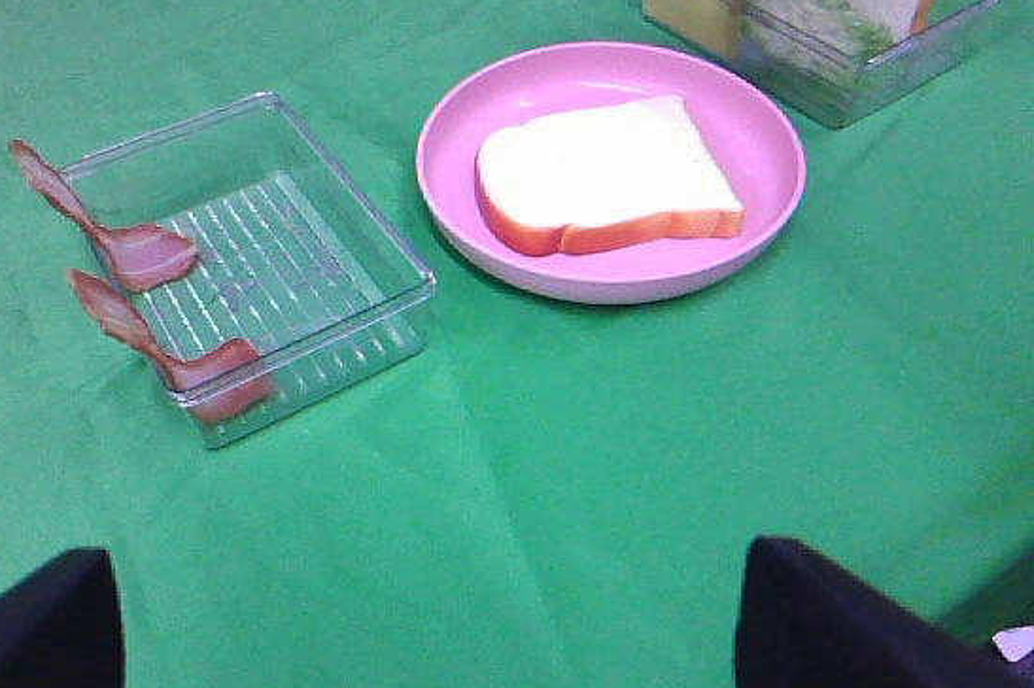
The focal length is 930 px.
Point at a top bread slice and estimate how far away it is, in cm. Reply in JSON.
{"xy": [611, 176], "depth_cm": 50.6}
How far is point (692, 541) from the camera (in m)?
0.393
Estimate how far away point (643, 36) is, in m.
0.639
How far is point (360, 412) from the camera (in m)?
0.446
